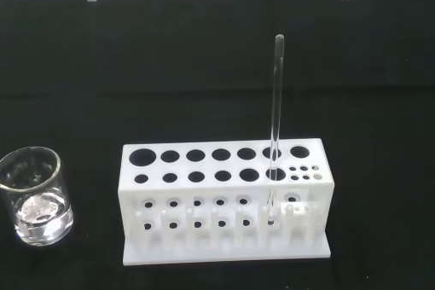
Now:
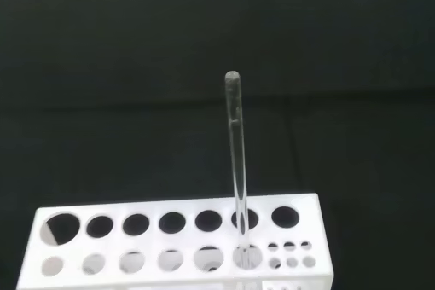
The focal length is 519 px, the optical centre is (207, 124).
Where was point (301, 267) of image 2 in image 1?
[312, 179]
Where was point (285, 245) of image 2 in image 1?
[300, 167]
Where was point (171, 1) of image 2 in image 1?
[194, 19]
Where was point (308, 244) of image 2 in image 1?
[316, 167]
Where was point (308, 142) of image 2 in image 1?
[307, 120]
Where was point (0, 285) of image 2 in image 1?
[85, 209]
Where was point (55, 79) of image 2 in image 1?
[106, 73]
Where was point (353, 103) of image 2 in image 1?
[340, 95]
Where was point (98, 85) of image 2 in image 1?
[141, 78]
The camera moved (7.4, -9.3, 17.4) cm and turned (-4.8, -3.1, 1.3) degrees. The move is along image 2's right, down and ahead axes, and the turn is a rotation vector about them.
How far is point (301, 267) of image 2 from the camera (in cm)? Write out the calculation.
Match in image 1: (312, 179)
Lens distortion: small
With the camera's turn undone = (312, 179) rotated by (4.8, 3.1, -1.3) degrees = (342, 133)
Shift in y = 133 - 267 = -134 px
Pixels from centre = 133 - 124 = 9 px
Depth = (focal length * move down - pixels from centre * move ahead) / shift = (519 * (-9.3) - 9 * 17.4) / (-134) = (-4826.7 - 156.6) / (-134) = -4983.3 / (-134) = 37.2 cm
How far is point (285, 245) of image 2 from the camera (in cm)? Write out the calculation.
Match in image 1: (300, 167)
Lens distortion: small
With the camera's turn undone = (300, 167) rotated by (4.8, 3.1, -1.3) degrees = (329, 121)
Shift in y = 121 - 245 = -124 px
Pixels from centre = 121 - 124 = -3 px
Depth = (focal length * move down - pixels from centre * move ahead) / shift = (519 * (-9.3) - (-3) * 17.4) / (-124) = (-4826.7 - (-52.2)) / (-124) = -4774.5 / (-124) = 38.5 cm
